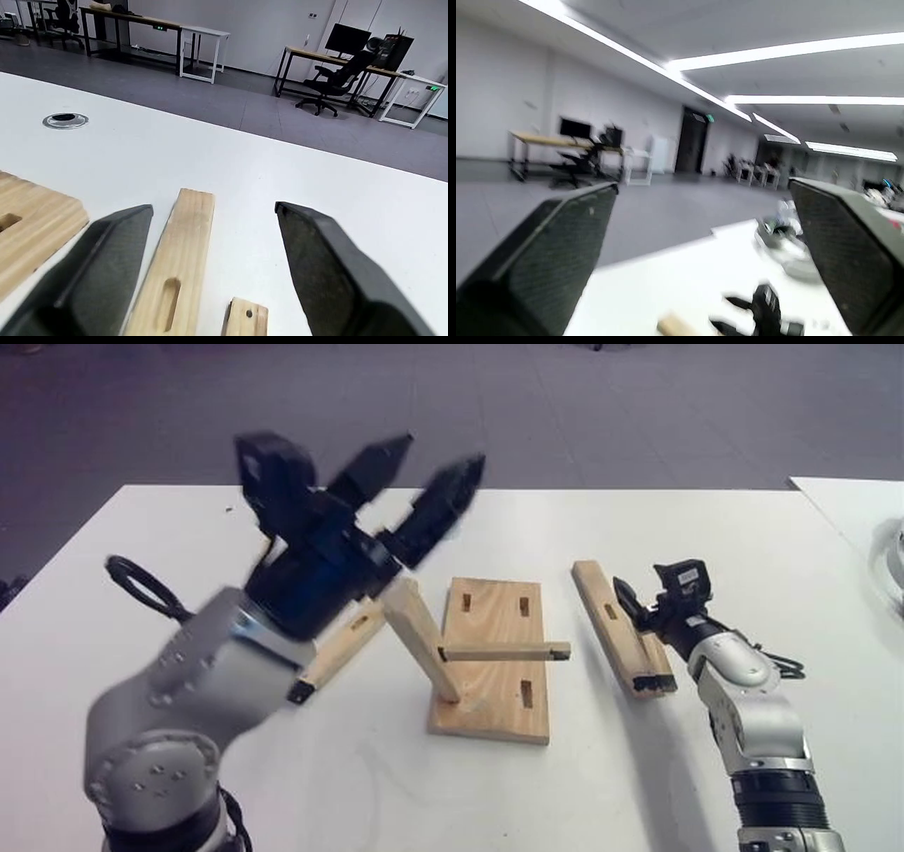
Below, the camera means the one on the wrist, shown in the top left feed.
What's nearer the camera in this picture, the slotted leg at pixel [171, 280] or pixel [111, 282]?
pixel [111, 282]
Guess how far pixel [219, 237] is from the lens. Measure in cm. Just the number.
19.5
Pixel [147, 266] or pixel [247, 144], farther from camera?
pixel [247, 144]
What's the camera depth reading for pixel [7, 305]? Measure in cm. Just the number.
12.8
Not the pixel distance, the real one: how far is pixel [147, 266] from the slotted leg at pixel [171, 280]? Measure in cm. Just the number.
4.1
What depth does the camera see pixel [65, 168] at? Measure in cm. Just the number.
23.3
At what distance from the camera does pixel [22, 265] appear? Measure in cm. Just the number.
13.8
